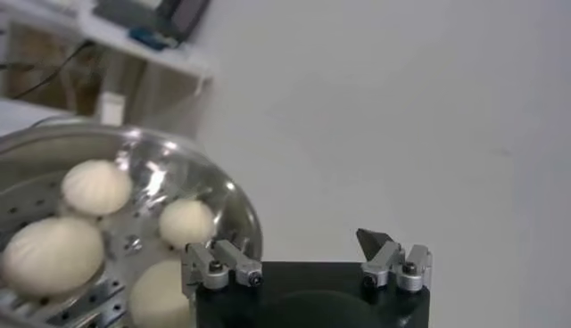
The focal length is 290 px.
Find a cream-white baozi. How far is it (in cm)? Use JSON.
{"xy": [54, 252], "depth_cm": 27.0}
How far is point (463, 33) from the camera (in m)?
0.401
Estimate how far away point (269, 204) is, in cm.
67.3
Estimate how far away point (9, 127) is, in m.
0.572
